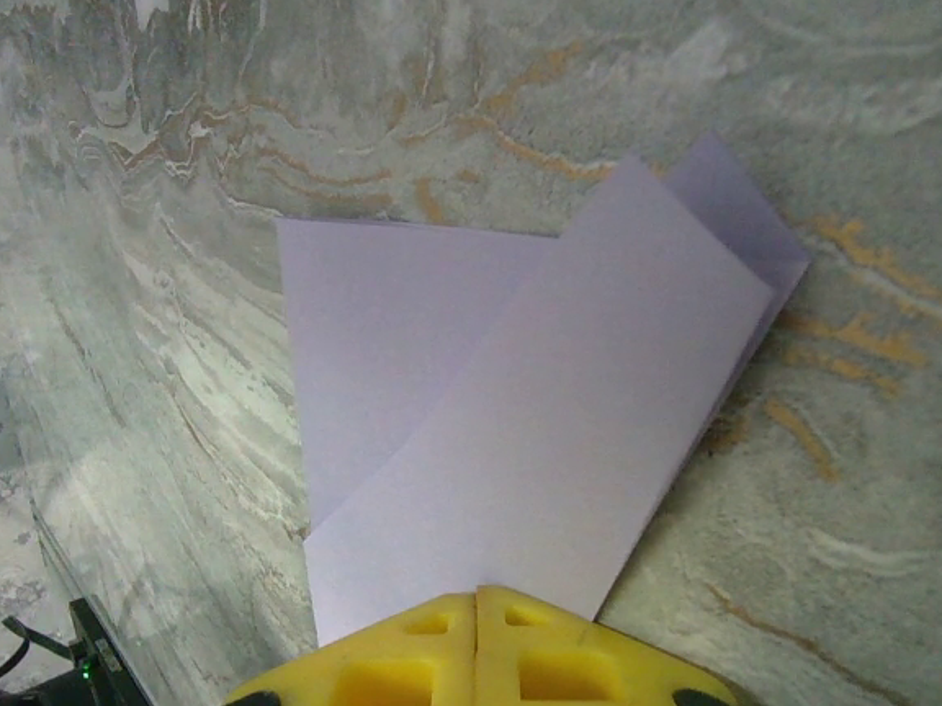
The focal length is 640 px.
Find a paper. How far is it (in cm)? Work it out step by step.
Pixel: (509, 394)
Endpoints: (541, 239), (577, 612)
Size in pixels = sqrt((577 - 541)**2 + (612 - 239)**2) = 375 px
True size ~ 4.6 cm
Distance = focal length * true size / size in pixels = 640 * 4.6 / 375 = 7.9 cm
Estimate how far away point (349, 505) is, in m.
0.120
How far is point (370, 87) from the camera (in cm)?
9.0
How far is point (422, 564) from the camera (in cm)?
10.4
